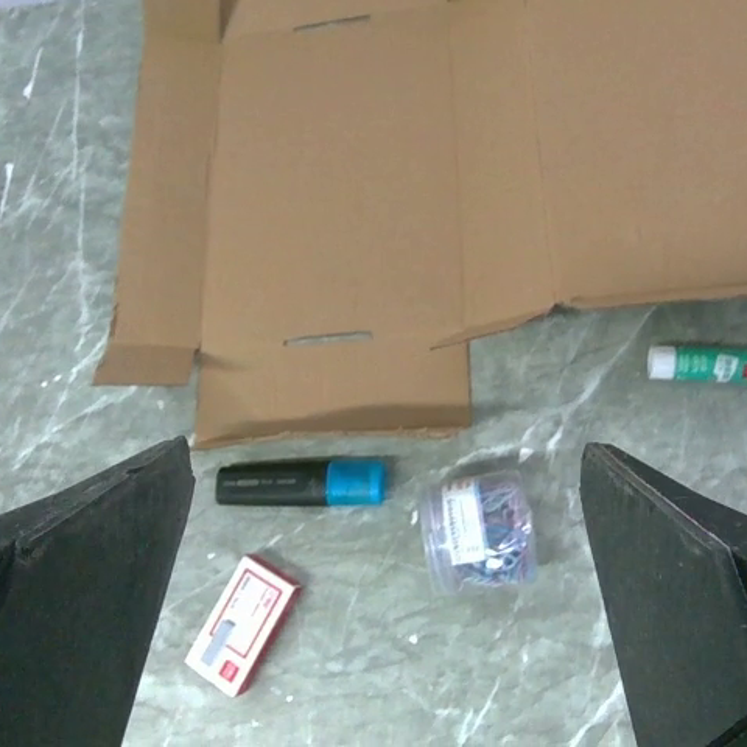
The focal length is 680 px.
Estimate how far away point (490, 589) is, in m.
0.382
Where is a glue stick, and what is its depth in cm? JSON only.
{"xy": [727, 363], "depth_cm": 37.5}
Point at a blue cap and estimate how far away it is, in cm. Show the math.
Pixel: (357, 483)
Endpoints: (326, 482), (385, 482)
Size in pixels = 385 - 326 = 59 px
True size ≈ 3.5 cm
Depth = focal length * true size / size in pixels = 680 * 3.5 / 59 = 40.3 cm
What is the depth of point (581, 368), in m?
0.408
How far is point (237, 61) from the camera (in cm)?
52.2
